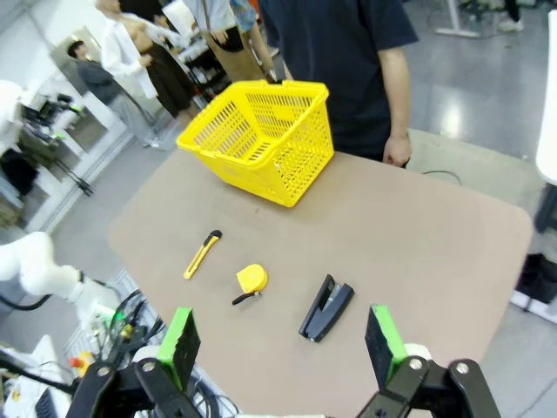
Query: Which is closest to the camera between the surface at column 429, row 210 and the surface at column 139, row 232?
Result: the surface at column 429, row 210
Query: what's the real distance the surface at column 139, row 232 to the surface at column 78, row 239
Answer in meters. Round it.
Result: ~2.8 m
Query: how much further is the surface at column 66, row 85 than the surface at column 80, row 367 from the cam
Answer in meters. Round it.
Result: ~2.5 m
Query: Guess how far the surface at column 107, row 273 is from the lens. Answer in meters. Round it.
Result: ~2.4 m
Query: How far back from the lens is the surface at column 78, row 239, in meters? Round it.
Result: ~3.1 m
